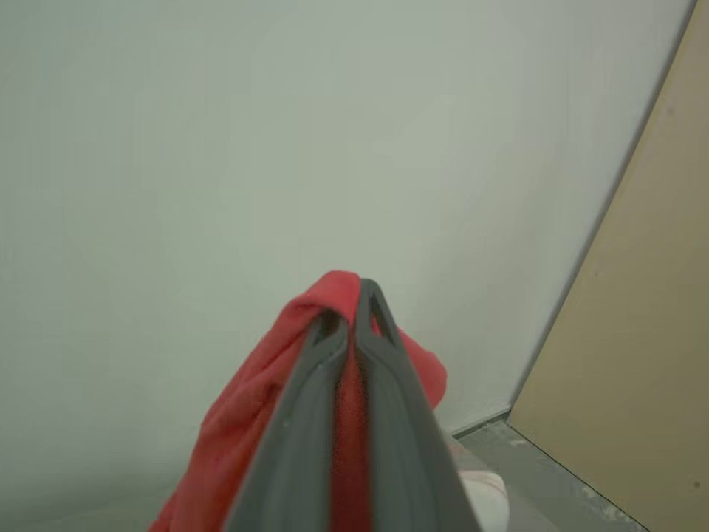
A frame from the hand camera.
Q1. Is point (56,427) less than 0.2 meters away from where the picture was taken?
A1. no

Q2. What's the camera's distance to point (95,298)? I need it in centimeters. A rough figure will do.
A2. About 42 centimeters.

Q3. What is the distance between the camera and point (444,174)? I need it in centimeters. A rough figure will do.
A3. Around 70 centimeters.

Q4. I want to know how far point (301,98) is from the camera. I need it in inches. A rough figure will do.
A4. Around 19 inches.

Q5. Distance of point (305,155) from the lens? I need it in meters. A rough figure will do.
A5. It's 0.52 meters away.

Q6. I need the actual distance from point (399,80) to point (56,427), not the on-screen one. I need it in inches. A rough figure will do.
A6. It's about 27 inches.

